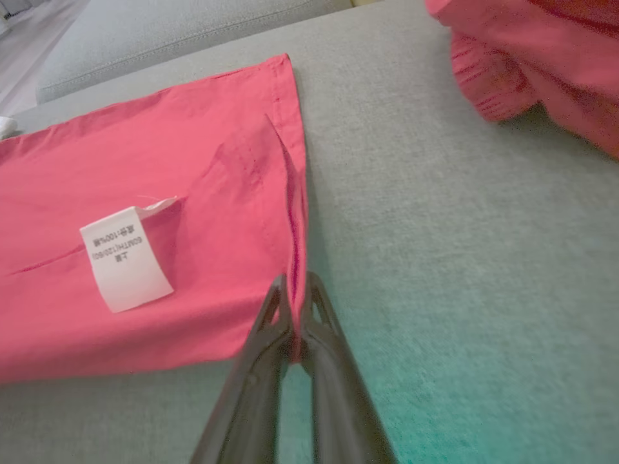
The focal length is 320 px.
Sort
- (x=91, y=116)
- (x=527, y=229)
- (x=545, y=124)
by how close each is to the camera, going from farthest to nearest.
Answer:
(x=91, y=116) > (x=545, y=124) > (x=527, y=229)

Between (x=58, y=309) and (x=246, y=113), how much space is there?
15.6 centimetres

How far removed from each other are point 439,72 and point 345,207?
4.75 inches

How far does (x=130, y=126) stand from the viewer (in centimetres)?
23.5

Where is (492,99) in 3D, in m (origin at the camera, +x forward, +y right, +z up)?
(0.156, 0.086, 0.062)

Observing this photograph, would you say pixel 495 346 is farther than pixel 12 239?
No

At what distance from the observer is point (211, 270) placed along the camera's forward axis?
0.437 feet

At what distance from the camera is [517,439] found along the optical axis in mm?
100

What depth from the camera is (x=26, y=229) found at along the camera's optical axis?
0.597 feet

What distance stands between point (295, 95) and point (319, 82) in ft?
0.086

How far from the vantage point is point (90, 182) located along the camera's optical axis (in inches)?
7.92

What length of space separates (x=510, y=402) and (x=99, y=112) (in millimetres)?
313

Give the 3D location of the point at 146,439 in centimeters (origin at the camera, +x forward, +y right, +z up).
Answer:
(11.5, -6.5, -8.2)

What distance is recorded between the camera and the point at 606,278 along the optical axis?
0.401 feet

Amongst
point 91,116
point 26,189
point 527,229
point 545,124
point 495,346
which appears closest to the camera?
point 495,346

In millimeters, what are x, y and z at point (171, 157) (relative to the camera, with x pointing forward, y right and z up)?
(201, -88, 47)

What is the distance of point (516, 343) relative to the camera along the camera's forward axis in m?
0.115

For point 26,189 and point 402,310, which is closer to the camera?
point 402,310

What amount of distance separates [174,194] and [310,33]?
0.210 m

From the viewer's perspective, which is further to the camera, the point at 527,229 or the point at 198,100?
the point at 198,100

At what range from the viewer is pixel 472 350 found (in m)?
0.116

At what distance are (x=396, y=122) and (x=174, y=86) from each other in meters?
0.199

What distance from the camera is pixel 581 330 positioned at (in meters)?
0.114
